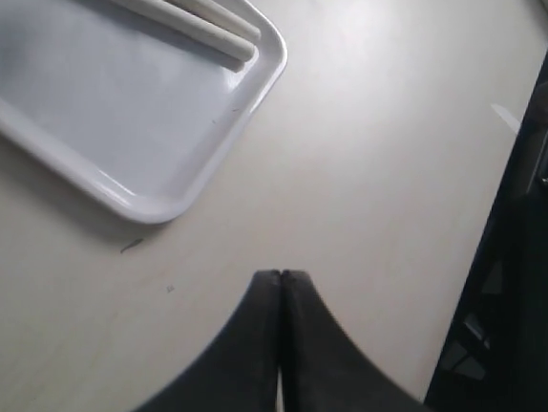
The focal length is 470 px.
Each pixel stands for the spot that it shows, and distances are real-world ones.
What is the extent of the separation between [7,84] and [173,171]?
9.9 centimetres

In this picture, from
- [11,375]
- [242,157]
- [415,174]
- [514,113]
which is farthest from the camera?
[514,113]

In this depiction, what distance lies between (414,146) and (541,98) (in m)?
0.30

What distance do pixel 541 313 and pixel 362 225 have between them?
0.23 meters

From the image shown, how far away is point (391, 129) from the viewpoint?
40.1 centimetres

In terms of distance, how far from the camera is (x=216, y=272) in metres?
0.28

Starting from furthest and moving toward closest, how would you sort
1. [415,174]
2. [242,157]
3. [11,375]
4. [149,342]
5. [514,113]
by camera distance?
[514,113] > [415,174] > [242,157] > [149,342] > [11,375]

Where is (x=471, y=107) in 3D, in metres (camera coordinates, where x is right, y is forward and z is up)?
(0.199, 0.470, 0.099)

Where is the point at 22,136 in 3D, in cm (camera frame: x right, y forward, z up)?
(-13.0, 24.6, 3.6)

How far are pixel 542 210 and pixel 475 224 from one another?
0.289ft

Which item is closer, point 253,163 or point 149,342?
point 149,342

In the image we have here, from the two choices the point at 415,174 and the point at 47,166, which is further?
the point at 415,174

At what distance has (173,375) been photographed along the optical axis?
0.837 ft

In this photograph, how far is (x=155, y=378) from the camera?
0.821 feet

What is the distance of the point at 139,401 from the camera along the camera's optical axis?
9.60 inches

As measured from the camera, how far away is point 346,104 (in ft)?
1.26

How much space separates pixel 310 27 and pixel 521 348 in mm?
355

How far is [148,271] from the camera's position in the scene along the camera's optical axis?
26.4 cm

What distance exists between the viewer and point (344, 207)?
348 mm

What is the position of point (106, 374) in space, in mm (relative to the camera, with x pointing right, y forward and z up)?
(-82, 240, -82)

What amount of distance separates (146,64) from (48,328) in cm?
16.6

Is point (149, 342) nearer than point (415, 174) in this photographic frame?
Yes

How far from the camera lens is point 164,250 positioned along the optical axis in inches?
10.70
